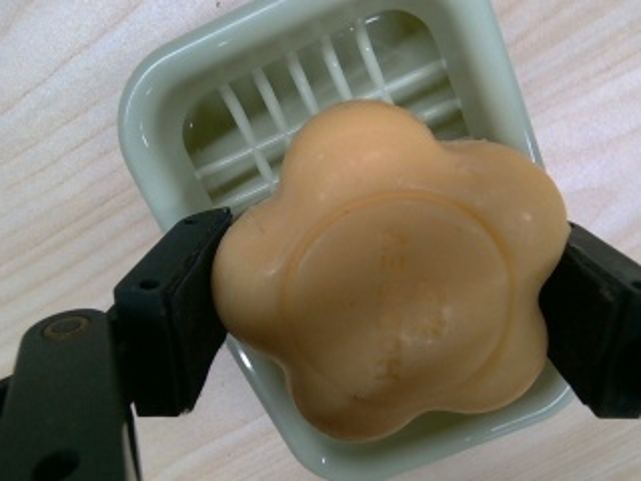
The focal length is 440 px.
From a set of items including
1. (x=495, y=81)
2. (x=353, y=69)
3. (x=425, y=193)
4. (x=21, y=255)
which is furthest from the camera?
(x=21, y=255)

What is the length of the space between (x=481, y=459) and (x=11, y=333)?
16.8cm

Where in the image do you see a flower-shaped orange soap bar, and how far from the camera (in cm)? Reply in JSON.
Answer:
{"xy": [385, 267], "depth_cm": 7.3}

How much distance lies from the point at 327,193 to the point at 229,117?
0.06 metres

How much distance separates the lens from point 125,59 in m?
0.12

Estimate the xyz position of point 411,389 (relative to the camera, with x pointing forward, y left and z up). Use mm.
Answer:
(78, -17, -27)

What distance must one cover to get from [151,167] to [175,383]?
1.80 inches

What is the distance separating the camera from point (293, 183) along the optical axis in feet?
0.25

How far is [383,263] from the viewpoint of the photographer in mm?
73

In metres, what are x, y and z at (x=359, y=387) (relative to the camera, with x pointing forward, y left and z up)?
(0.077, -0.007, -0.026)

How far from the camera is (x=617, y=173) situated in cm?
12.7

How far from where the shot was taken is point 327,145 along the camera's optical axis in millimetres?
74

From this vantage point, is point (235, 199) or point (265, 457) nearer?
point (235, 199)

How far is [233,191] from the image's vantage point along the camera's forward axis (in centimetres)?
12.1

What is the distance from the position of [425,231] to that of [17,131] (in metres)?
0.12

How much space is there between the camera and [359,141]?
0.07m

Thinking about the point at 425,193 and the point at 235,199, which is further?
the point at 235,199

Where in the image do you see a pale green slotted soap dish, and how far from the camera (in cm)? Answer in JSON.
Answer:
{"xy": [251, 61], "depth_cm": 10.0}

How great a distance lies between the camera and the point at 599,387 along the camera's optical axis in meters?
0.07
